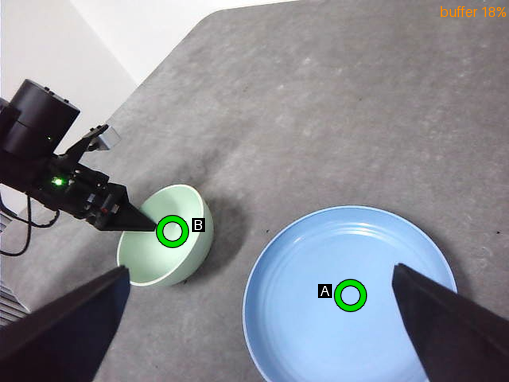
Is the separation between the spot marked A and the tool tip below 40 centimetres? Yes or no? yes
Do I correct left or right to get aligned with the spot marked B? left
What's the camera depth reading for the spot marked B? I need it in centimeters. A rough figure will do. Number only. 50
